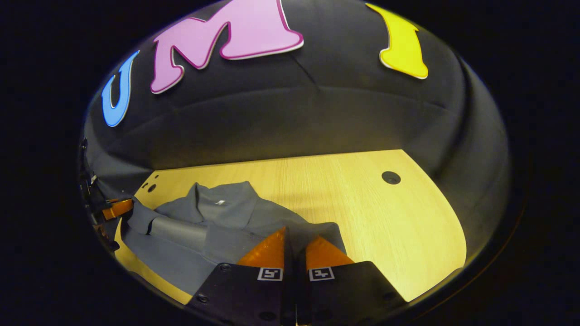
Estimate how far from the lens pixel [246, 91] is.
About 248 mm.
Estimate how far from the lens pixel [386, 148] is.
About 403 mm.
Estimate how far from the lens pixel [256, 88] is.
About 245 mm.
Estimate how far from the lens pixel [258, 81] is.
About 233 mm.
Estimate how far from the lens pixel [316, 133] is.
About 357 mm.
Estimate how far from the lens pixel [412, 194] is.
About 252 mm.
